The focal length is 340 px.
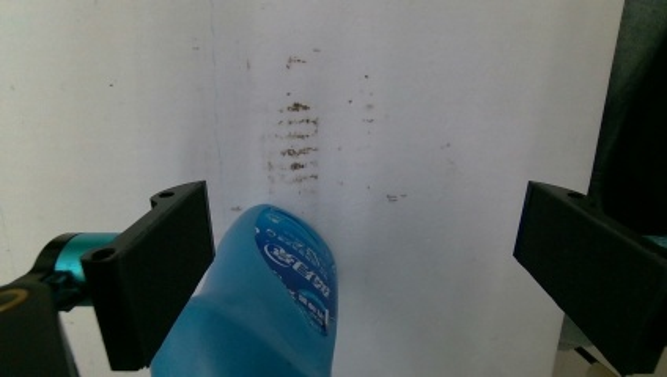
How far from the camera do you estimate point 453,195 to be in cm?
27.7

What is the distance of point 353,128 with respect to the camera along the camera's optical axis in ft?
0.862

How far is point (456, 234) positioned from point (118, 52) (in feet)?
0.971

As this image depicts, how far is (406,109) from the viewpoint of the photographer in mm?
260

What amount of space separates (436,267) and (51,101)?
329 millimetres

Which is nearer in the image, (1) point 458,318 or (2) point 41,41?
(2) point 41,41

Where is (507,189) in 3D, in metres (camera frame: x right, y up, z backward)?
(0.141, 0.000, -0.276)

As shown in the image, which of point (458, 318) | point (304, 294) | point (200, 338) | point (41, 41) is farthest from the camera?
point (458, 318)

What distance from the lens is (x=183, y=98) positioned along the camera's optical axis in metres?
0.255

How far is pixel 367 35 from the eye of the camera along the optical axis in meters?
0.248

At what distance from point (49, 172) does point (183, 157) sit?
0.106 meters

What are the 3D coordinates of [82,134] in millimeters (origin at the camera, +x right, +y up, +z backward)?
(-192, 42, -259)

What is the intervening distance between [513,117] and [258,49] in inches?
7.85

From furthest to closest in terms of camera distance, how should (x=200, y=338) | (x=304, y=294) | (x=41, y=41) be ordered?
(x=41, y=41)
(x=304, y=294)
(x=200, y=338)

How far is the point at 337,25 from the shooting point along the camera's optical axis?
0.808 feet

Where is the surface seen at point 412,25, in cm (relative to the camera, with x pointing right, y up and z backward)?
(5.7, 11.8, -24.7)

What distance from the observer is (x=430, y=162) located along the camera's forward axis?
27.0 centimetres

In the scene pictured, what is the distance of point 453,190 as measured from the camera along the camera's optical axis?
276 mm

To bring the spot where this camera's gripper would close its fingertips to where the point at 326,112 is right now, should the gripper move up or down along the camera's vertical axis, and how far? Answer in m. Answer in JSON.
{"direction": "up", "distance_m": 0.066}

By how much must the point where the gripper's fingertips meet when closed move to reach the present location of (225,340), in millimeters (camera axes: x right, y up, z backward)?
(-50, -50, -15)

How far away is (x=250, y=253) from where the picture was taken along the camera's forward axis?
0.187 m

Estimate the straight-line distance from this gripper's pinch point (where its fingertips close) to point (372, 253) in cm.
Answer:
18.1

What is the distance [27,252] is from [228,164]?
18.5 cm

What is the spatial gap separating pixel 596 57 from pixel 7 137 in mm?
449

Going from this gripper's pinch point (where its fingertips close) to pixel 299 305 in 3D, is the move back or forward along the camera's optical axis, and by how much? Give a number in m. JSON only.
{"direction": "forward", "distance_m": 0.057}

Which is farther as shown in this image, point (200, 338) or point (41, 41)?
point (41, 41)

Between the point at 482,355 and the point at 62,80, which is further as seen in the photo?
the point at 482,355
